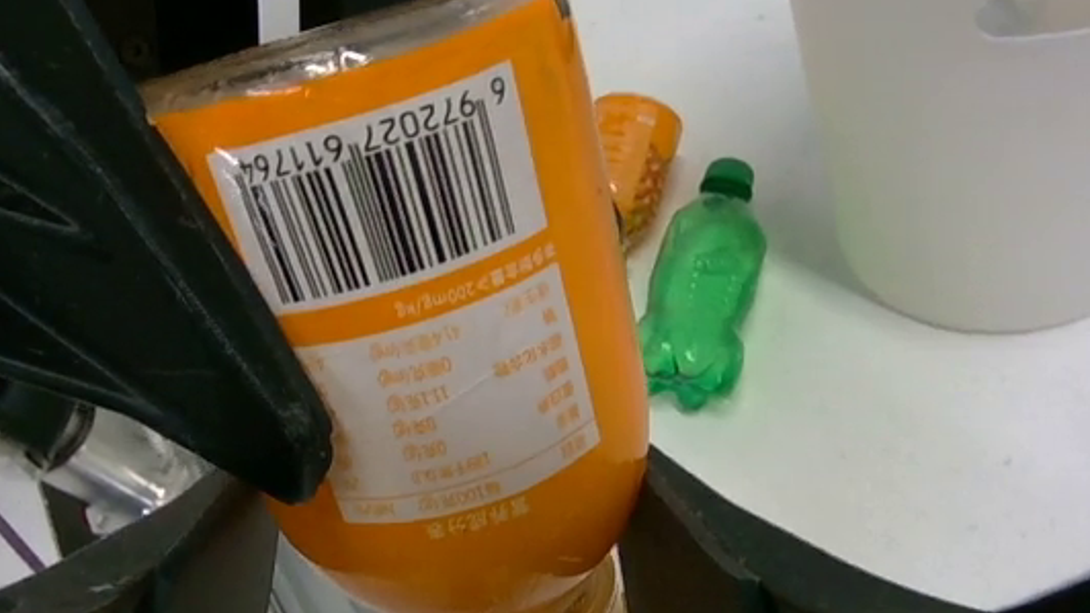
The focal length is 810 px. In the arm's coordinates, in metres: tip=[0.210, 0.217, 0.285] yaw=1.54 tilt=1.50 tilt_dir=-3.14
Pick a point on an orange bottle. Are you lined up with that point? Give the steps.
Orange bottle: pixel (394, 162)
Going straight down, the gripper lands at: (445, 458)
Offset right in the image ~ 0.026 m (measured parallel to the ground, though from here the point appears left of the landing spot)
Offset up in the image ~ -0.006 m (measured parallel to the ground, though from here the point appears above the landing spot)
Image right, in the arm's axes = (cos(yaw), sin(yaw)) = (cos(1.54), sin(1.54)) = (0.031, 1.000)
Image up, in the arm's axes = (-sin(yaw), cos(yaw)) = (-1.000, 0.031)
Move = offset right * image right + offset up * image up = 0.026 * (0.031, 1.000) + (-0.006) * (-1.000, 0.031) = (0.007, 0.026) m
Target = tip + move = (0.210, 0.217) + (0.007, 0.026) = (0.217, 0.243) m
Length of the move = sqrt(0.007**2 + 0.026**2) = 0.027 m
Lined up (within 0.02 m)? 0.027 >= 0.02, so no
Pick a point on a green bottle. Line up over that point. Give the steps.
Green bottle: pixel (714, 253)
Going straight down, the gripper lands at: (445, 458)
Offset right in the image ~ 0.056 m
Offset up in the image ~ 0.240 m
Image right, in the arm's axes = (cos(yaw), sin(yaw)) = (cos(1.54), sin(1.54)) = (0.031, 1.000)
Image up, in the arm's axes = (-sin(yaw), cos(yaw)) = (-1.000, 0.031)
Move = offset right * image right + offset up * image up = 0.056 * (0.031, 1.000) + 0.240 * (-1.000, 0.031) = (-0.238, 0.063) m
Target = tip + move = (0.210, 0.217) + (-0.238, 0.063) = (-0.028, 0.280) m
Length of the move = sqrt((-0.238)**2 + 0.063**2) = 0.246 m
Lined up already (within 0.02 m)? 0.246 >= 0.02, so no
